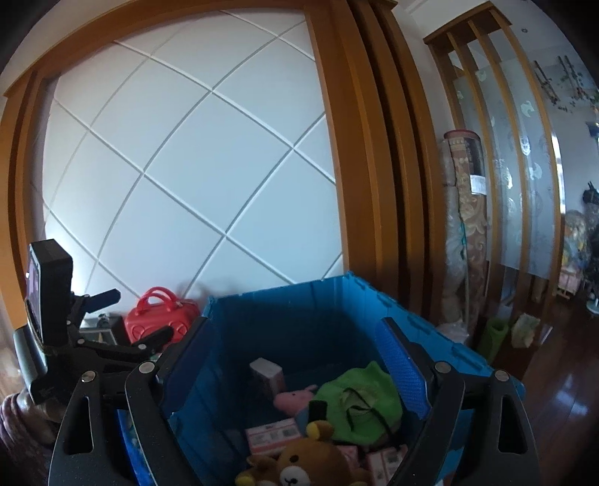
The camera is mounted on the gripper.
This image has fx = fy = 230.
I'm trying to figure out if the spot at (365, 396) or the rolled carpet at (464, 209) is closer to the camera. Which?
the spot at (365, 396)
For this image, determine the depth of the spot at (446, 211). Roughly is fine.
87 centimeters
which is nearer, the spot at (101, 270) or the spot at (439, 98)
the spot at (101, 270)
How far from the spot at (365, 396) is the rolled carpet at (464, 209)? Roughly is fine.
97 centimeters
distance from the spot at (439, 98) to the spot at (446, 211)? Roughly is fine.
75 centimeters
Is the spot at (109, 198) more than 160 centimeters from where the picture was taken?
no
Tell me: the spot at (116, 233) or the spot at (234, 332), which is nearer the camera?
the spot at (234, 332)
